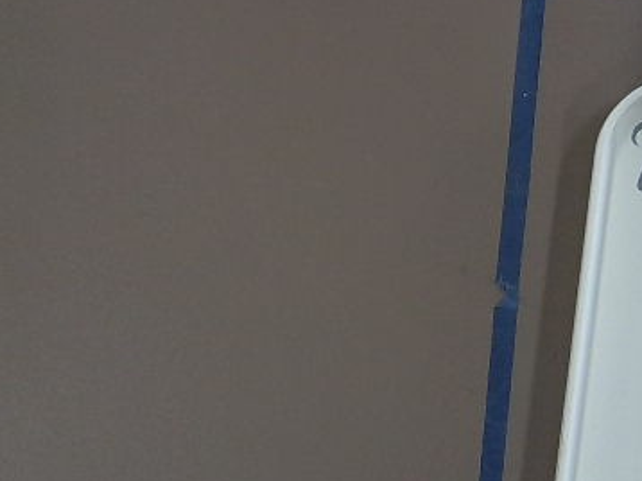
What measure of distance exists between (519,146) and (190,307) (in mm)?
151

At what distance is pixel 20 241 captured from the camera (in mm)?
351

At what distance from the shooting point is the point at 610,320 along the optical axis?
344 mm

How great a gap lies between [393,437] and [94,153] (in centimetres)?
16.9

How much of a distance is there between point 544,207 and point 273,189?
0.113 m

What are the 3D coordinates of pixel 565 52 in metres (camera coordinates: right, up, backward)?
(0.102, 0.078, -0.335)

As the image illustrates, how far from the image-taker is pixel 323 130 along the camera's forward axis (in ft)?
1.122

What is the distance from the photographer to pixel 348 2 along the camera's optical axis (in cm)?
33.6

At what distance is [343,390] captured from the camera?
0.353m

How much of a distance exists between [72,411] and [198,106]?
0.135 metres

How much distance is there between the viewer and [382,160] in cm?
34.3

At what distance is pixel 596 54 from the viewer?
335mm

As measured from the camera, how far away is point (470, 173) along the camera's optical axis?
13.46 inches

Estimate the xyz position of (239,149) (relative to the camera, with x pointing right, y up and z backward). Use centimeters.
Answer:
(-3.3, 3.7, -34.4)

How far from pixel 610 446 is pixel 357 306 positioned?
0.122m

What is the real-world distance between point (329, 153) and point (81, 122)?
10.0 centimetres

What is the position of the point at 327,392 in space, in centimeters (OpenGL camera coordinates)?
(0.3, -6.3, -35.3)

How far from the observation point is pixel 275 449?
0.357 m
